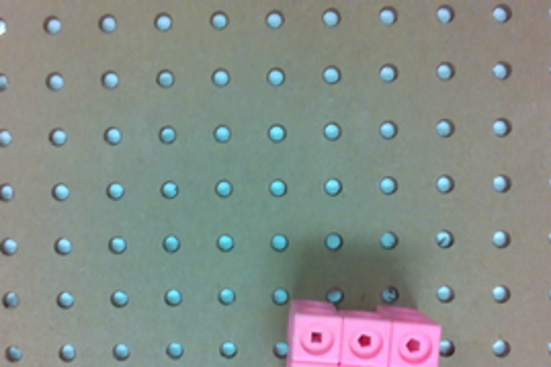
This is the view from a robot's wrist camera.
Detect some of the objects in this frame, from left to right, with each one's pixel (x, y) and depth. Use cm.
pink plastic block: [306, 306], 27.3 cm
pink plastic block: [314, 333], 26.1 cm

